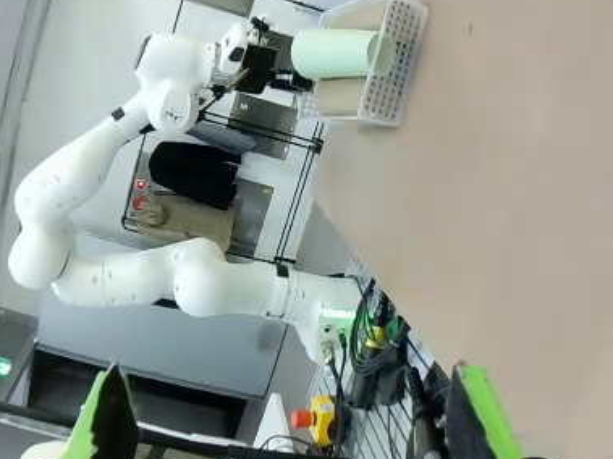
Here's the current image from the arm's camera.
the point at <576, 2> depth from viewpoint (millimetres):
470
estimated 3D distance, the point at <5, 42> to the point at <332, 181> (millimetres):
3330
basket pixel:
<393, 55>
